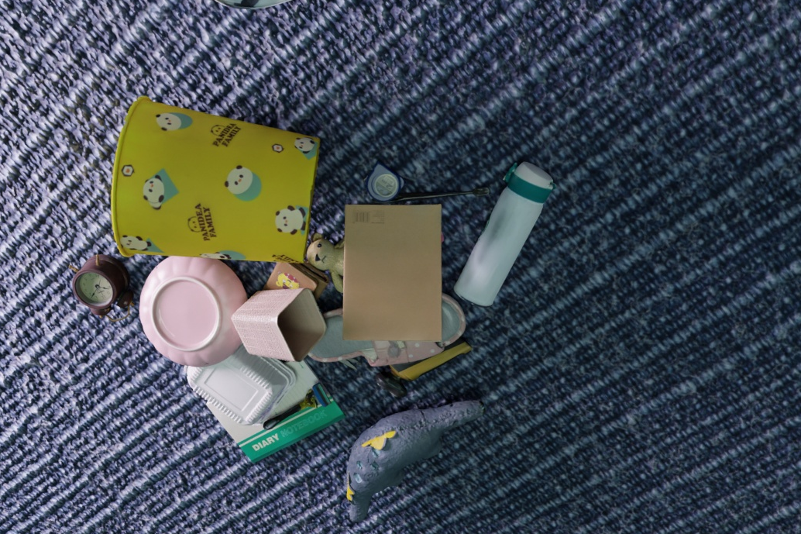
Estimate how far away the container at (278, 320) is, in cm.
111.3
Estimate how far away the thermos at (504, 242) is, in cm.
107.5
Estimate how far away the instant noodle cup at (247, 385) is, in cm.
121.8
